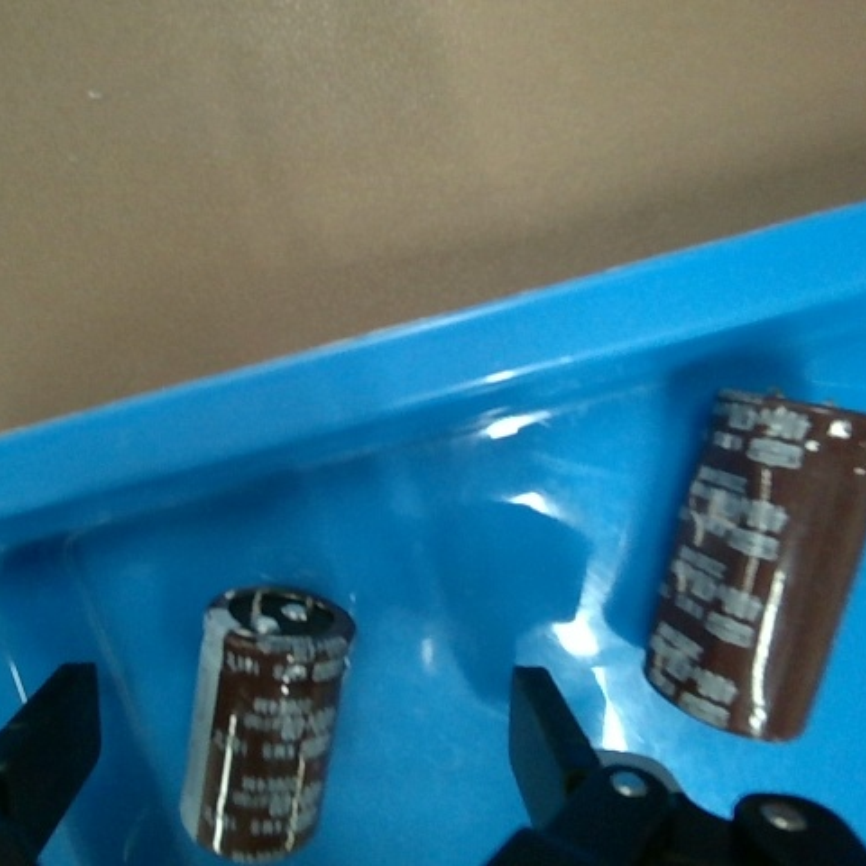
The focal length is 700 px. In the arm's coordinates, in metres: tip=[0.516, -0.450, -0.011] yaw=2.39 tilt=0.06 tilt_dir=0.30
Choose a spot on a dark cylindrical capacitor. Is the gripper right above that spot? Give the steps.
Dark cylindrical capacitor: at (778, 513)
Spot straight below the gripper: (304, 705)
Gap right in the picture ~ 0.087 m
Gap up in the picture ~ 0.053 m
Picture right, in the arm's axes = (cos(yaw), sin(yaw)) = (cos(2.39), sin(2.39)) = (-0.731, 0.683)
Picture up, in the arm's axes = (-sin(yaw), cos(yaw)) = (-0.683, -0.731)
Move = gap right * picture right + gap up * picture up = 0.087 * (-0.731, 0.683) + 0.053 * (-0.683, -0.731) = (-0.100, 0.021) m
New position = tip + move = (0.516, -0.450) + (-0.100, 0.021) = (0.416, -0.429) m
Length of the move = sqrt((-0.100)**2 + 0.021**2) = 0.102 m
Lined up (within 0.02 m)? 0.102 >= 0.02, so no
